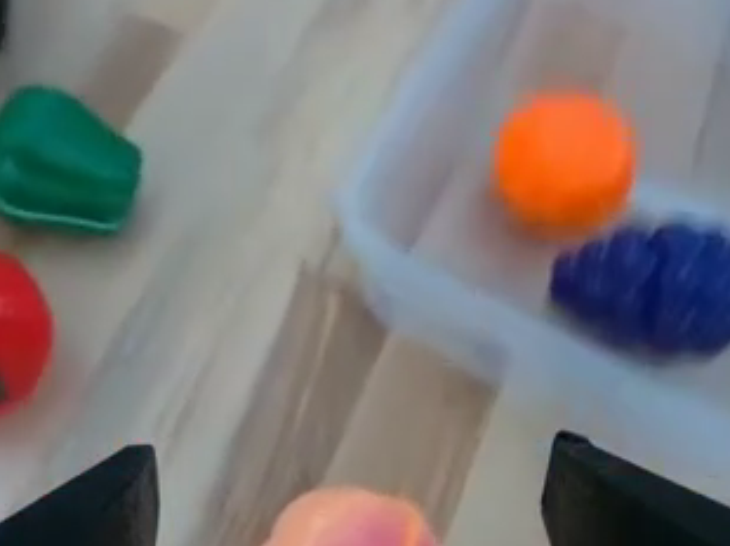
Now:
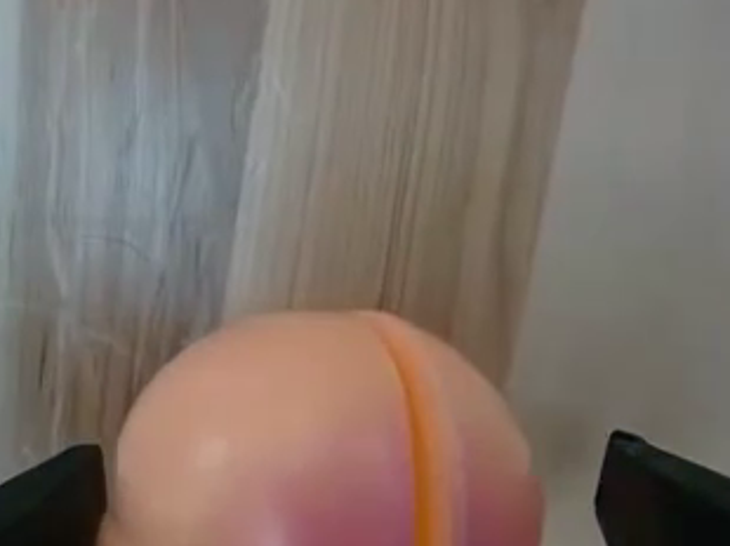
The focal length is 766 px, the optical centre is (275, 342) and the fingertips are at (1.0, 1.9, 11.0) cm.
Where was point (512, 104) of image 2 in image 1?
[451, 452]
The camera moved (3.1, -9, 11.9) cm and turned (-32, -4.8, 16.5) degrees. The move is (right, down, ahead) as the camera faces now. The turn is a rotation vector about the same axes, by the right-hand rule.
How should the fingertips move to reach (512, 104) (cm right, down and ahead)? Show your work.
In image 1: (451, 452)
Lens distortion: small
Corrected for the turn = (451, 452) rotated by (32, 4.8, -16.5) degrees = (502, -69)
Disparity in y = -69 - 104 = -173 px
Pixels from centre = -69 - 342 = -411 px
Depth = (focal length · move down - pixels from centre · move ahead) / disparity = (766 · (-9) - (-411) · 11.9) / (-173) = (-6894 - (-4890.9)) / (-173) = -2003.1 / (-173) = 11.6 cm
Right of the camera = (x - centre x) · depth / focal length = (512 - 275) · 11.6 / 766 = 3.6 cm
Down from the camera = (y - centre y) · depth / focal length = (104 - 342) · 11.6 / 766 = -3.6 cm
Offset = (right, down, depth) - fingertips = (3.6, -3.6, 11.6) - (1.0, 1.9, 11.0) = (2.6, -5.5, 0.6) cm
Between the fingers? no
